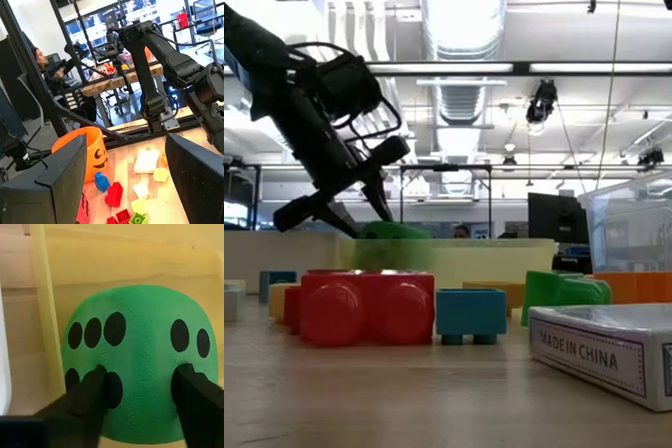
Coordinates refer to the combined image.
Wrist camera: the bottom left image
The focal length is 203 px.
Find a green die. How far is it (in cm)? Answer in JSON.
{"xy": [139, 361], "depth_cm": 9.1}
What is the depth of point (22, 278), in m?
0.14
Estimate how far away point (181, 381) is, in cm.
8.5
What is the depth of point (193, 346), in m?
0.10
